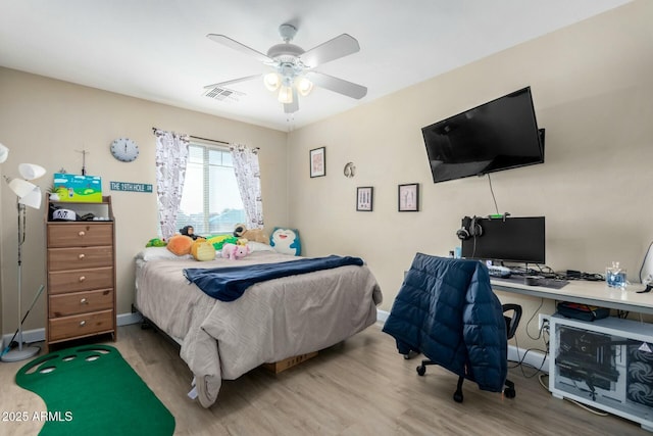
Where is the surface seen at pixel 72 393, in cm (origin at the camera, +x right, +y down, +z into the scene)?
(-169, 117, 206)

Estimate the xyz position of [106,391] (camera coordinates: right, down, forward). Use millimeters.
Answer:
(-1484, 1170, 2080)

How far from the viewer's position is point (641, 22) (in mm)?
2025

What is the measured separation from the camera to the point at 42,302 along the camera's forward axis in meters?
3.04

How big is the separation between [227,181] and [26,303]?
2426 mm

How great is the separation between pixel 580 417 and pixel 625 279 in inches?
35.6

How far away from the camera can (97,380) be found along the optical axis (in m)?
2.23

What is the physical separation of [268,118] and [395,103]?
6.18 feet

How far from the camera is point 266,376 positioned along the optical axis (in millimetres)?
2324

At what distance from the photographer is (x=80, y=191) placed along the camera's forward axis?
10.0 feet

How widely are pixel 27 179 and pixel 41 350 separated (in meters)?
1.52

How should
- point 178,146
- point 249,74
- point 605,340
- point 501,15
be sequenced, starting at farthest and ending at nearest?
point 178,146 → point 249,74 → point 501,15 → point 605,340

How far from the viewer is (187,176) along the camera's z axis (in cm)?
396

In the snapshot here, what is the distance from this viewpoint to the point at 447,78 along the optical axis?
3023mm

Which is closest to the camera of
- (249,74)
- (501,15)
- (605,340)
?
(605,340)

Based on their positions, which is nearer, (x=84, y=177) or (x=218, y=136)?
(x=84, y=177)

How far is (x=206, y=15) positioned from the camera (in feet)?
7.13

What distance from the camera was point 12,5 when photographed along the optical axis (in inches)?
81.8

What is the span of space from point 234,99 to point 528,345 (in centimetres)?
385

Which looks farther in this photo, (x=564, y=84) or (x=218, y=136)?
(x=218, y=136)

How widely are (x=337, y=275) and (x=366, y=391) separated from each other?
3.01 feet

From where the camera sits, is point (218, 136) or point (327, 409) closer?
point (327, 409)

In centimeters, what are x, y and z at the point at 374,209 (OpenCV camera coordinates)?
(58, -10, 371)
